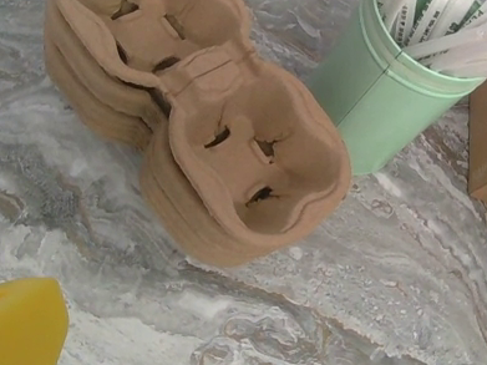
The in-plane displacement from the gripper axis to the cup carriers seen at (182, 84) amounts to 7.2 cm left and 3.1 cm down.
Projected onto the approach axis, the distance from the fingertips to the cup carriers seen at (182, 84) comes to 19.5 cm.
